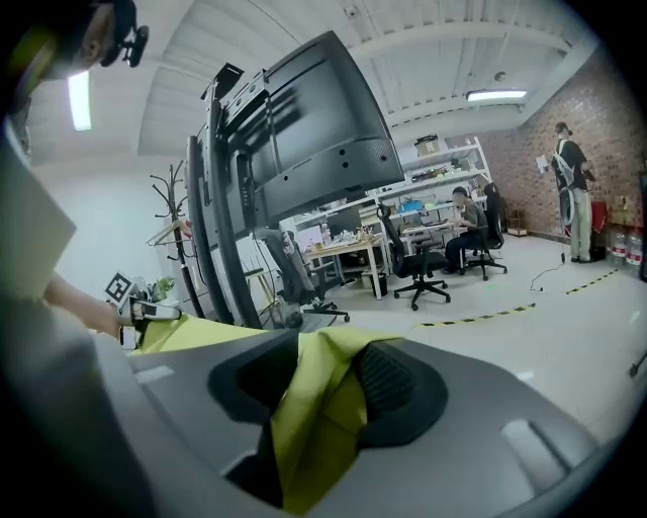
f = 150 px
- depth reading for the point at (374, 196): 2.53 m.
- the point at (413, 204) camera range: 2.24 m.
- the point at (302, 160) distance from lens: 0.35 m.
- range to the point at (425, 311): 1.28 m.
